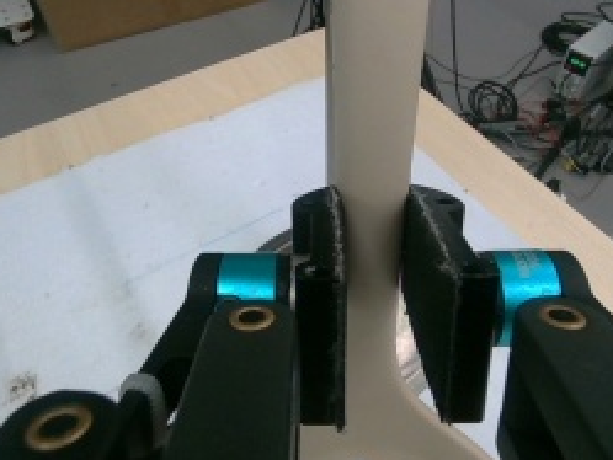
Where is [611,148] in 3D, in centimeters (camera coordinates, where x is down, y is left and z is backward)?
(-20.8, -78.1, -134.0)

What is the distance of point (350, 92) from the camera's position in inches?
3.64

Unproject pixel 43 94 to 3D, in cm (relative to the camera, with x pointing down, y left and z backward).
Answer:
(-39.9, 77.4, -157.2)

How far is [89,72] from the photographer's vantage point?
5.379 feet

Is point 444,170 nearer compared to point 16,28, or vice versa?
point 444,170

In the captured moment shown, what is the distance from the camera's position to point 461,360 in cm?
7.8

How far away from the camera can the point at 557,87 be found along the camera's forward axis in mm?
1494

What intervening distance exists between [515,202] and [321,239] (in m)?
0.370

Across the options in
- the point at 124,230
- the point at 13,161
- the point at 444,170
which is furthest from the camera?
the point at 13,161

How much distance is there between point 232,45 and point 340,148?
174.4 cm

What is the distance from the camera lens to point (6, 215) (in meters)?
0.414

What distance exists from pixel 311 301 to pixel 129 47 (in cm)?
184.0

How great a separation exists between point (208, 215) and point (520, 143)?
1215mm

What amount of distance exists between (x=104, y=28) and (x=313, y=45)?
4.566ft

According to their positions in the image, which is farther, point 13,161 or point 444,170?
point 13,161

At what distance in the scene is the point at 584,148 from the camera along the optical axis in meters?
1.355

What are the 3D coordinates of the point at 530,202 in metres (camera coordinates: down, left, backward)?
(-0.021, -0.178, -0.419)

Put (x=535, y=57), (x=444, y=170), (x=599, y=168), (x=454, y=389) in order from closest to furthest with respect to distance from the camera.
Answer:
(x=454, y=389) < (x=444, y=170) < (x=599, y=168) < (x=535, y=57)

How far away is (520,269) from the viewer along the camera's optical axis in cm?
8.0

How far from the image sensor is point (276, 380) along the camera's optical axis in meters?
0.058

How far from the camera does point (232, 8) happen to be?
1862 millimetres

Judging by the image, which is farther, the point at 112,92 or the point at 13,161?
the point at 112,92

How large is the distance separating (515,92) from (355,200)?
5.369 feet
